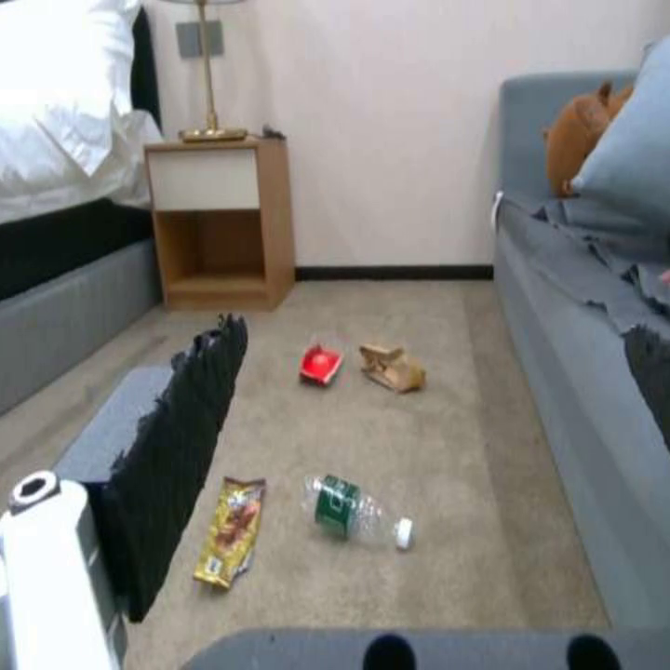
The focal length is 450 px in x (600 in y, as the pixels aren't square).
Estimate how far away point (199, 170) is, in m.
1.493
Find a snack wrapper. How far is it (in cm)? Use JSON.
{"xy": [228, 547], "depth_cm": 69.6}
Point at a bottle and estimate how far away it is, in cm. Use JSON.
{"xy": [337, 503], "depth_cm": 69.3}
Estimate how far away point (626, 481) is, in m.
0.493
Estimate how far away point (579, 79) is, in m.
1.530
